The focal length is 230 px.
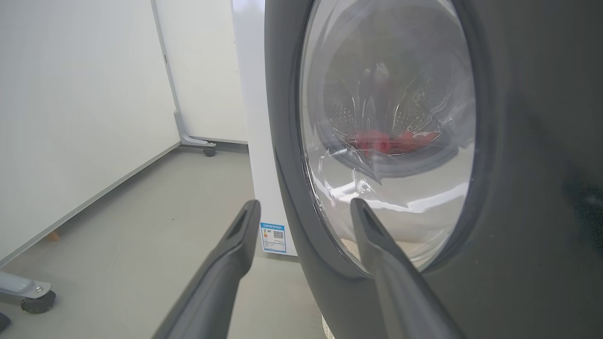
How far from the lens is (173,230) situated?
69.6 cm

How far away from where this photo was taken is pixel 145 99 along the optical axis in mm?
877

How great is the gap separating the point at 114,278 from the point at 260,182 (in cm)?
44.4

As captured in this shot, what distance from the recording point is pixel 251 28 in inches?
13.68

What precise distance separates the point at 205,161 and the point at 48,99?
0.570 meters

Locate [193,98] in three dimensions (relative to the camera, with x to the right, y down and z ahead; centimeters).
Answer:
(-45.0, -28.4, 97.6)

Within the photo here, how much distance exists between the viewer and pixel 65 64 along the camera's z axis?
1.970ft

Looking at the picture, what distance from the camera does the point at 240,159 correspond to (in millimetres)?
1099

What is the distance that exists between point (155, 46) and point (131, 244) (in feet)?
2.337

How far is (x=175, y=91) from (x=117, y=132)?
0.951 ft

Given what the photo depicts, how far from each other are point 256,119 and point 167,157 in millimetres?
895

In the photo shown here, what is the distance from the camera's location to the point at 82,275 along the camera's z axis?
0.555 meters

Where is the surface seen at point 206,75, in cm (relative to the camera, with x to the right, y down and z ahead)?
(-36.7, -35.5, 90.9)

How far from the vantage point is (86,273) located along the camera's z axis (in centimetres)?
56.1

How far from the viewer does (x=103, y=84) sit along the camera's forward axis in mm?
714

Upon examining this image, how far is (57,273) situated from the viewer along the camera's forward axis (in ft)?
1.823

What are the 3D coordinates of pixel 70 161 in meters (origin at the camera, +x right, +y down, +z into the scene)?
(-0.688, -0.013, 0.672)

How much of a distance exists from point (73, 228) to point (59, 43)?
54.2cm

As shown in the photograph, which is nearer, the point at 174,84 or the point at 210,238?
the point at 210,238

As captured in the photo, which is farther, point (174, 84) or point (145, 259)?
point (174, 84)

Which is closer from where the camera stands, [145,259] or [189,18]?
[145,259]
